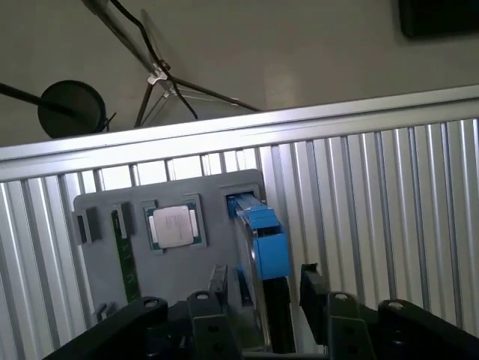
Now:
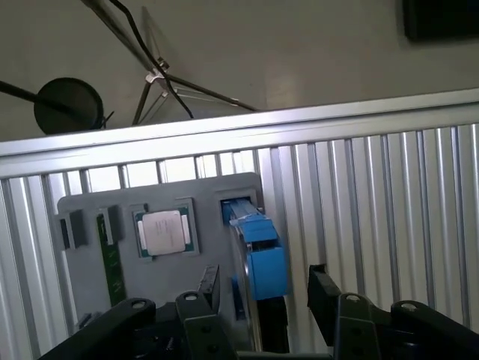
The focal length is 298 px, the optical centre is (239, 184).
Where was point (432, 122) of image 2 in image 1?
[423, 119]
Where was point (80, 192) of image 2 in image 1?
[94, 190]
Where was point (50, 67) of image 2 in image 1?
[53, 70]
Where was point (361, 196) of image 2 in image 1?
[357, 190]
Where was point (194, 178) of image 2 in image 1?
[200, 175]
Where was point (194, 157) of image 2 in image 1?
[200, 155]
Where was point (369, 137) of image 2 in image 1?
[363, 134]
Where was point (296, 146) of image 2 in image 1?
[295, 144]
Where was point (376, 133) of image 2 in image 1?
[371, 130]
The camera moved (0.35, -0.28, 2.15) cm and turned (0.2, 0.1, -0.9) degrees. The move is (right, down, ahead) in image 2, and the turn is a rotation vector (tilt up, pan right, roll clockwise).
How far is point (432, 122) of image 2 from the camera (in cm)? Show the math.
In image 1: (423, 119)
Lens distortion: small
Without the rotation = (423, 119) rotated by (-0.2, -0.1, 0.9) degrees = (423, 123)
Disparity in x = 423 - 432 = -9 px, too small to triangulate
Depth by eye ≈ 33.3 cm
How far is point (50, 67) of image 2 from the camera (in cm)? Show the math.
In image 1: (53, 70)
Lens distortion: small
Without the rotation = (53, 70) rotated by (-0.2, -0.1, 0.9) degrees = (54, 68)
Disparity in x = 54 - 50 = 4 px, too small to triangulate
Depth by eye ≈ 111.9 cm
